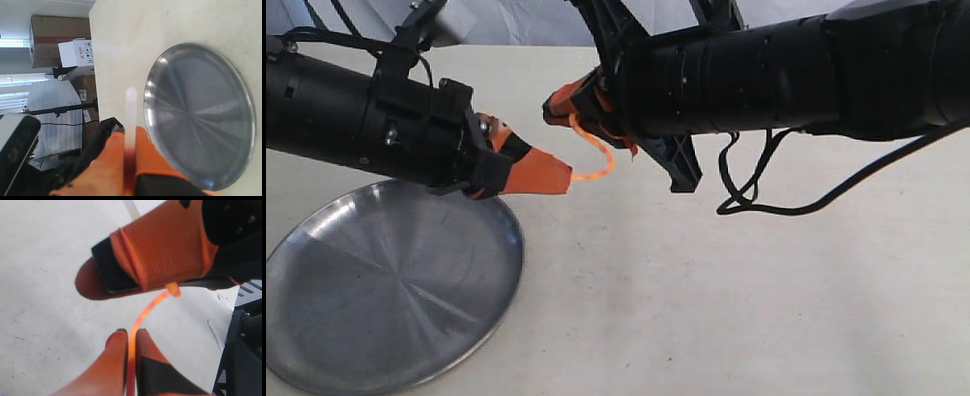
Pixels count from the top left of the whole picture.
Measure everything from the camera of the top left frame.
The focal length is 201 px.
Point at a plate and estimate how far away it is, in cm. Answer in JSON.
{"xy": [200, 118], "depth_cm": 35.4}
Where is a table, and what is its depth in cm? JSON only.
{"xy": [123, 45], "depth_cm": 60.1}
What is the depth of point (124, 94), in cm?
61.4
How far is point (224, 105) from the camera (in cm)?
30.9
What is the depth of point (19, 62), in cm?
226.4
